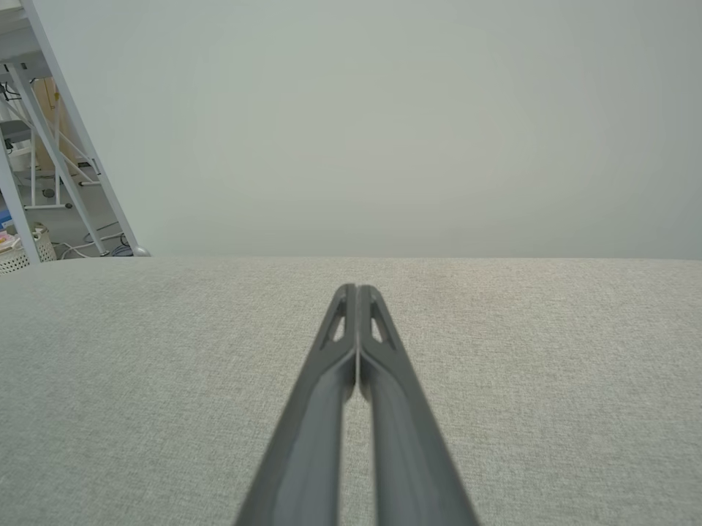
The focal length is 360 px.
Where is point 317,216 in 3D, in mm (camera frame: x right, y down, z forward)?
(-65, -89, 689)

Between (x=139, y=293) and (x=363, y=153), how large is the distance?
39.9 centimetres

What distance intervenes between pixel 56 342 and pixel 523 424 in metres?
0.42

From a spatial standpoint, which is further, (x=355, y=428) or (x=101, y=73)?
(x=101, y=73)

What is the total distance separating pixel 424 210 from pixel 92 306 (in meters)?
0.51

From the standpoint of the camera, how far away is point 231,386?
10.89 inches

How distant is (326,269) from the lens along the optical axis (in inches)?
16.87

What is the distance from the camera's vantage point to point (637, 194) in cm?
54.7

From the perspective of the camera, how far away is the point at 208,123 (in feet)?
2.11

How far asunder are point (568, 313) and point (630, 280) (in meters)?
0.10

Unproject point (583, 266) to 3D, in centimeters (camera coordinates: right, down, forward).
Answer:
(25.8, 0.4, 39.9)

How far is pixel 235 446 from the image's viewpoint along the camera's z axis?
23.3 centimetres

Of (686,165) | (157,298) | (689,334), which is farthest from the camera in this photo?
(686,165)

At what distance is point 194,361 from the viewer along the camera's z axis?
303 millimetres

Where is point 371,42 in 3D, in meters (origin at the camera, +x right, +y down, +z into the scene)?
(0.030, -0.323, 0.520)

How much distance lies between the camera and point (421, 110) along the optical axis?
1.815 feet

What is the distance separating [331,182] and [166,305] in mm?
364

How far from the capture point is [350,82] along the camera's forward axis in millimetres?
554

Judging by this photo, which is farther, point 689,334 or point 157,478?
point 689,334

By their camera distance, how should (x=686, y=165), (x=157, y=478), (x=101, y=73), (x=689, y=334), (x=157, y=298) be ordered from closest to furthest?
1. (x=157, y=478)
2. (x=689, y=334)
3. (x=157, y=298)
4. (x=686, y=165)
5. (x=101, y=73)

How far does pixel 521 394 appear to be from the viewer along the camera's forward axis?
24.6 centimetres

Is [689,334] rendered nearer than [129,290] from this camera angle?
Yes

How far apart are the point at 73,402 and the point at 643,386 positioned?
0.43 metres
